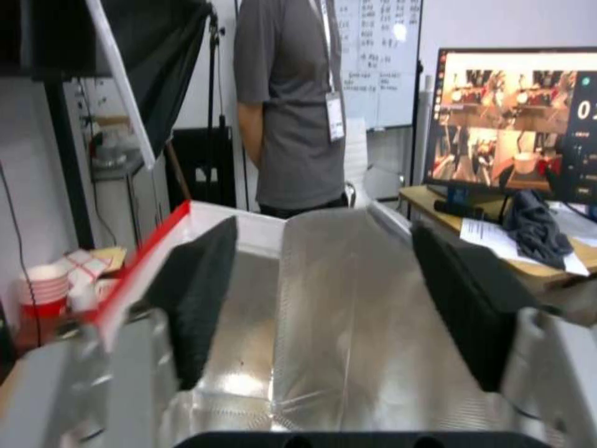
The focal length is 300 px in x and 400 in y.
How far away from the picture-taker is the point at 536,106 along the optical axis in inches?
39.83

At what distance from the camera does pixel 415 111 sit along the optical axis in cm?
268.7

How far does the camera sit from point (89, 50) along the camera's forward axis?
3.216 ft

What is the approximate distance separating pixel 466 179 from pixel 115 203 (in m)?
1.60

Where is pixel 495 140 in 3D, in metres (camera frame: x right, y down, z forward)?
(0.706, -0.234, 1.075)

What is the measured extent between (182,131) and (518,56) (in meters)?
2.15

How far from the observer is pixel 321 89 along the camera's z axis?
3.099ft

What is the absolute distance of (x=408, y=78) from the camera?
8.555 ft

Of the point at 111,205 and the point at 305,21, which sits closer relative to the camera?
the point at 305,21

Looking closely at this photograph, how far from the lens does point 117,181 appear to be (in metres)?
1.50

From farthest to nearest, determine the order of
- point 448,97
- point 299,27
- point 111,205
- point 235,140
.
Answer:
point 235,140 > point 111,205 > point 448,97 > point 299,27

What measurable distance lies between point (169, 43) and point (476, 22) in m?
2.74

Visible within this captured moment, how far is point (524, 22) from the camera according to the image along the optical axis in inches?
106.34

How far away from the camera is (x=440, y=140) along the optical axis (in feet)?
3.74

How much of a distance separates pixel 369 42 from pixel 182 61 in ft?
6.05

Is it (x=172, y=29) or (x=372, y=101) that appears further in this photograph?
(x=372, y=101)

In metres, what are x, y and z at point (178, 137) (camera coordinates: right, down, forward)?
(-0.958, -0.532, 2.373)

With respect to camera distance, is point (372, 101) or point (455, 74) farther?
point (372, 101)

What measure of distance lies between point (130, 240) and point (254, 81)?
110.3cm

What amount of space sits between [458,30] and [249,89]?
101.57 inches

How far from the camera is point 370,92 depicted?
8.434ft

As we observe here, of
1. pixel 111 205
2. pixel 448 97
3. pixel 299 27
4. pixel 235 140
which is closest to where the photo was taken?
pixel 299 27

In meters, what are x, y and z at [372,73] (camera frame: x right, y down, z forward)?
(0.612, -0.976, 2.530)
